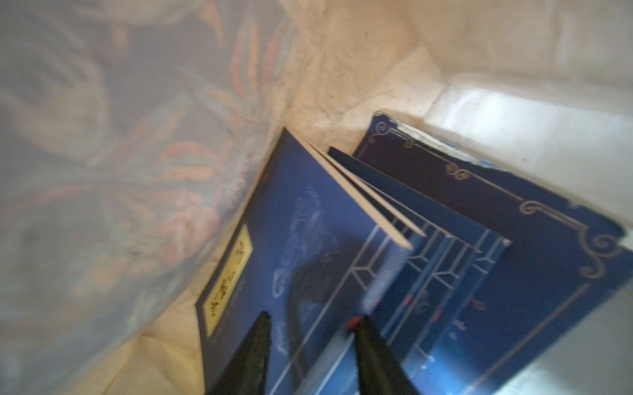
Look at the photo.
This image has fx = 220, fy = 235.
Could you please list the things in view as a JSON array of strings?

["dark blue book-like items", "yellow label", "crinkled pale tan material", "translucent patterned surface", "dark gripper tips"]

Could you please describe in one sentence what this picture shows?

Several dark blue, book-like items with pale decorative lines rest against a crinkled, pale tan material, with dark gripper tips at the bottom edge and a blurry, translucent patterned surface on the left.

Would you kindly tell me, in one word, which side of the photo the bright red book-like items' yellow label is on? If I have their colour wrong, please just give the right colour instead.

Blue

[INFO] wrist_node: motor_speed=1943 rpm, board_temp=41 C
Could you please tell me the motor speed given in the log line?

1943 rpm

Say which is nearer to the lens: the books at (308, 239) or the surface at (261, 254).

The books at (308, 239)

